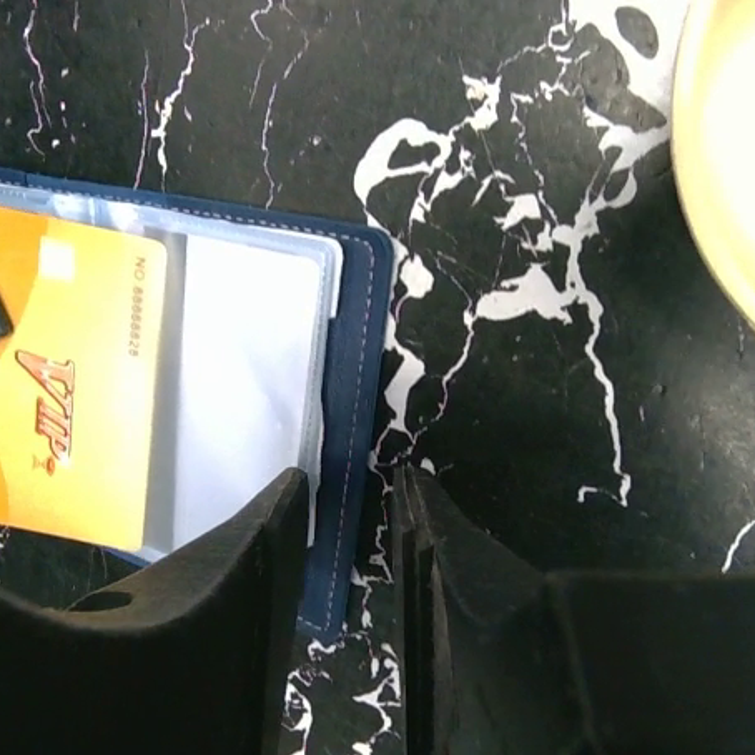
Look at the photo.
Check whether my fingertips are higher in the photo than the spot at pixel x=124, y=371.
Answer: no
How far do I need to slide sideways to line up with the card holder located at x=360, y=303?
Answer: 0.003 m to the right
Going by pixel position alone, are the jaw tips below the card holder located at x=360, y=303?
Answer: yes
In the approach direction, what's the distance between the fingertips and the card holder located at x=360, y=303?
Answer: 0.027 m
